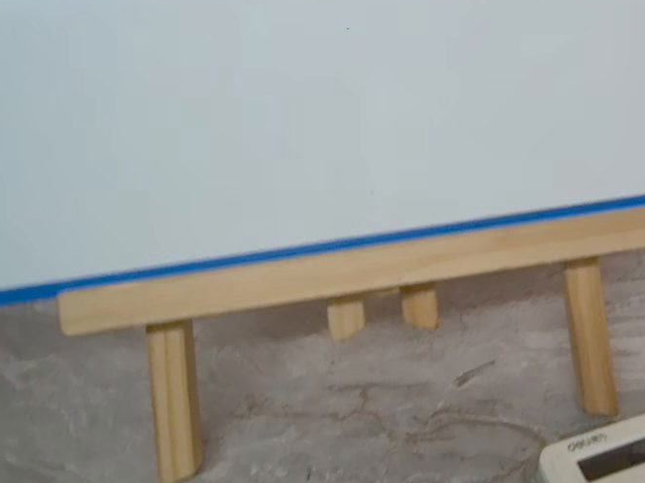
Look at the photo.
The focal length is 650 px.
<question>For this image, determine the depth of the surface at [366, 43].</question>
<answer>approximately 24.7 centimeters</answer>
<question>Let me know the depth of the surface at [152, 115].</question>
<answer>approximately 26.6 centimeters</answer>
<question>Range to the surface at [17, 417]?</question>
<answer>approximately 36.0 centimeters</answer>
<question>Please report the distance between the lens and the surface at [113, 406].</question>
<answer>approximately 35.2 centimeters</answer>
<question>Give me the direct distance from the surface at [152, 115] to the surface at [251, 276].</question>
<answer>approximately 6.7 centimeters</answer>
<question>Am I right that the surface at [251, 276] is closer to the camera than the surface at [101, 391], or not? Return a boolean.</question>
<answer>true</answer>
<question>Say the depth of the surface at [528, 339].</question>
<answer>approximately 32.1 centimeters</answer>
